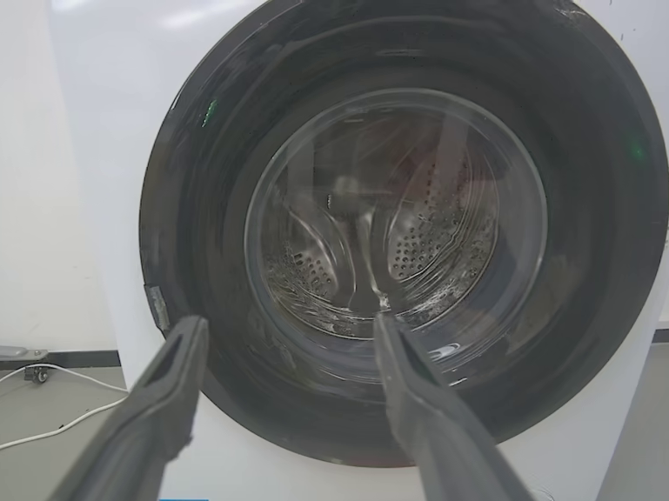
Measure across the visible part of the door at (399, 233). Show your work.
Real span ≈ 48.5 cm
Endpoints: (139, 233), (665, 233)
Apparent span = 665 - 139 = 526 px
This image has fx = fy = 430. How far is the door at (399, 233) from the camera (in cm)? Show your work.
Depth = focal length × real span / apparent span = 430 × 48.5 / 526 = 39.6 cm
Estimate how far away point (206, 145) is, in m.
0.38
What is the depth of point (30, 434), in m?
0.94
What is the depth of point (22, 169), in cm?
96.1
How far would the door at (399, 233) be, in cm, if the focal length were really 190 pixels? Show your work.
Depth = focal length × real span / apparent span = 190 × 48.5 / 526 = 17.5 cm
